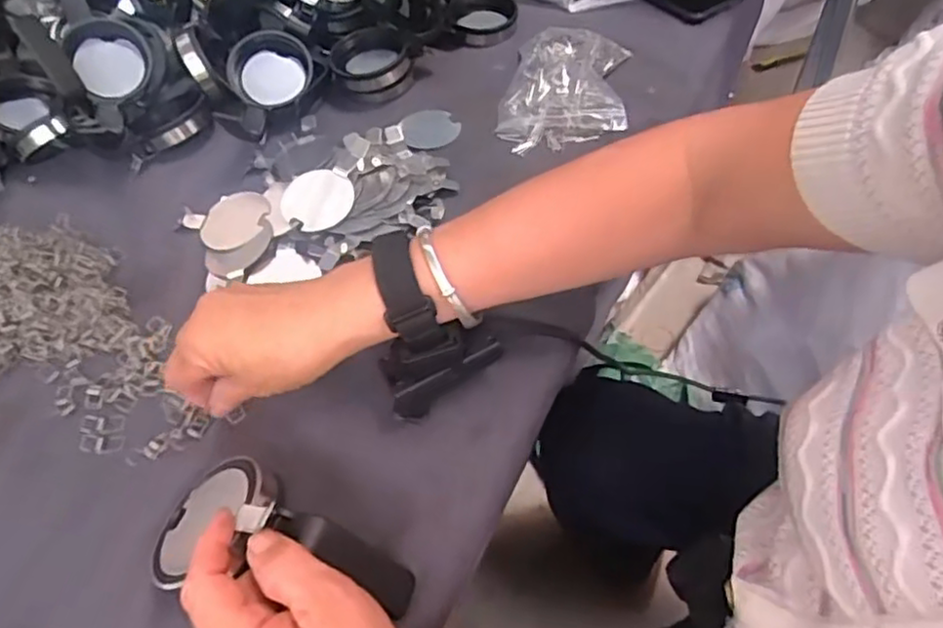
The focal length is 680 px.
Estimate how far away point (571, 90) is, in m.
0.58
